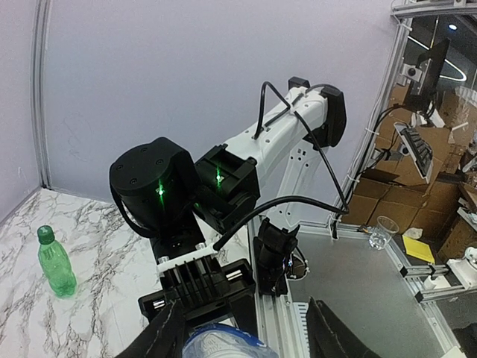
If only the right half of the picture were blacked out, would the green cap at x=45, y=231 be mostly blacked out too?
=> no
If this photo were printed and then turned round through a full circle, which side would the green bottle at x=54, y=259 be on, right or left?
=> left
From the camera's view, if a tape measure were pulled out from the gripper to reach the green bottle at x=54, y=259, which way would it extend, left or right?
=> left
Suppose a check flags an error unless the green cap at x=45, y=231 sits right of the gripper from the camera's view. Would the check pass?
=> no
